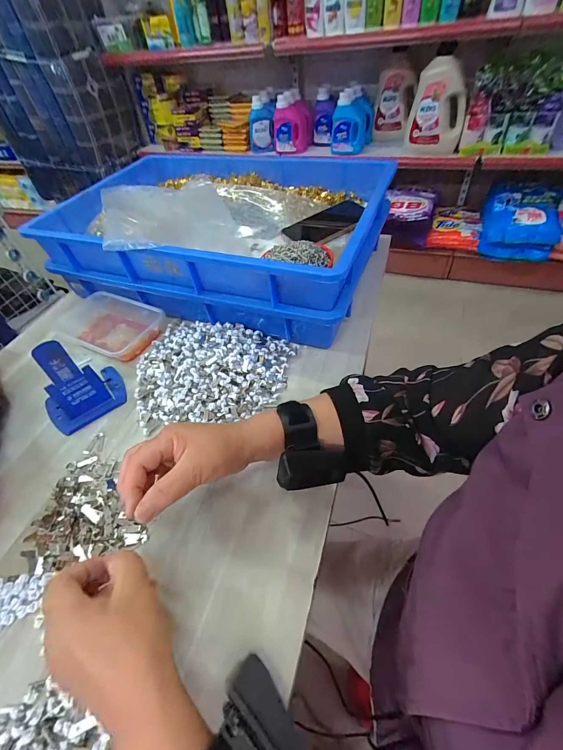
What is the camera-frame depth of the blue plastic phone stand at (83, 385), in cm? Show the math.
Edges: (51, 340), (98, 419)
Actual size across the view ≈ 12.3 cm
Size in the image = √((98 - 51)² + (419 - 340)²) = 92 px
Focal length ≈ 330 px
Depth = focal length · actual size / size in the image = 330 · 12.3 / 92 = 44.1 cm
